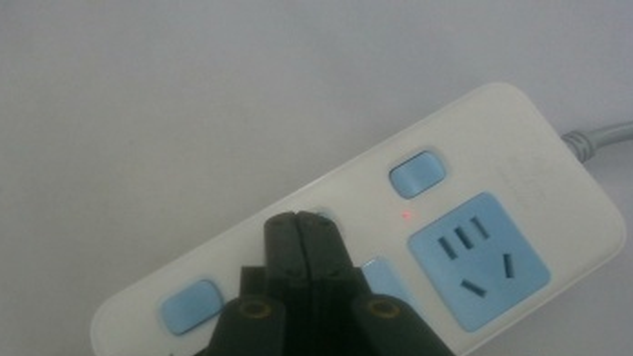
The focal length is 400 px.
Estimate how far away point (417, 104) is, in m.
0.165
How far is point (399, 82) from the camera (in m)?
0.167
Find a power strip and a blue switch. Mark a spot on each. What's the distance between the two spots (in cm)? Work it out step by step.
Power strip: pixel (475, 215), depth: about 12.6 cm
Blue switch: pixel (421, 171), depth: about 12.9 cm
Offset in the image plane: about 2.2 cm
Depth offset = 12.9 - 12.6 = 0.3 cm
Total distance = sqrt(offset in the image plane^2 + depth offset^2) = sqrt(2.2^2 + 0.3^2) = 2.2 cm
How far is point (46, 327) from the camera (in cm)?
14.6
